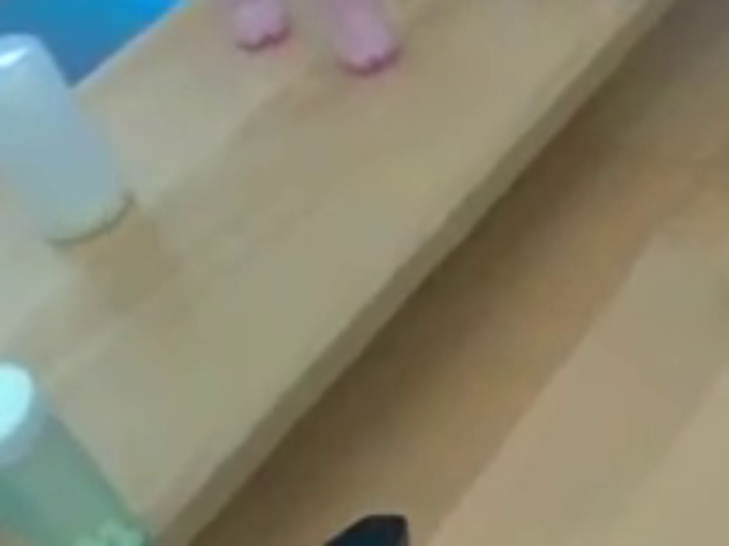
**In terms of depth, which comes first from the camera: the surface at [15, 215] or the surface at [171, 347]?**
The surface at [171, 347]

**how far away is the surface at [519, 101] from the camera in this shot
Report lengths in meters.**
0.382 m

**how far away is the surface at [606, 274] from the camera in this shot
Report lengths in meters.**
0.375 m

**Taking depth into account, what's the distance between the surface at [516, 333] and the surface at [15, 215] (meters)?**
0.184 m

